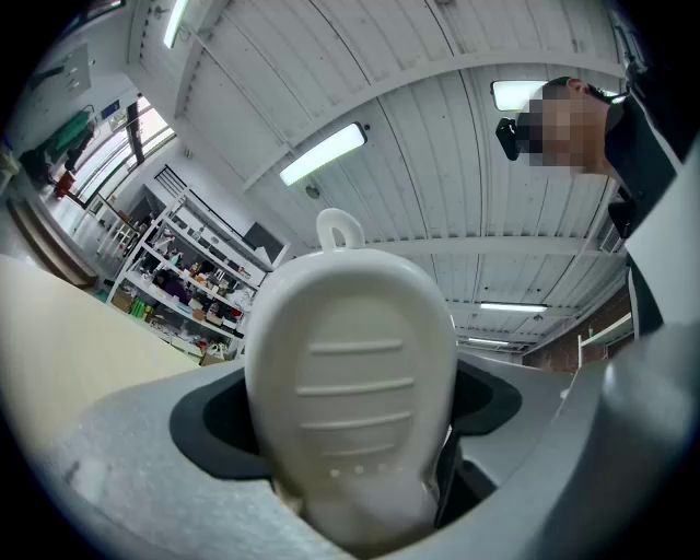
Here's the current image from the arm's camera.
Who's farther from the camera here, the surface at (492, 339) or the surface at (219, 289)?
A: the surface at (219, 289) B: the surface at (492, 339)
B
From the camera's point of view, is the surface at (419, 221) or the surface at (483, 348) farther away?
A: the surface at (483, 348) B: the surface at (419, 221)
A
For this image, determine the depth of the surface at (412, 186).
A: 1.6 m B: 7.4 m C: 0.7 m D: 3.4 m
A
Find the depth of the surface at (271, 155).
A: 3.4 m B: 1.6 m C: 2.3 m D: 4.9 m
B
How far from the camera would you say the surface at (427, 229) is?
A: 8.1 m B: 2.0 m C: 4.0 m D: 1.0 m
B
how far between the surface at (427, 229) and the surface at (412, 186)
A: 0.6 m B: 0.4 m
A
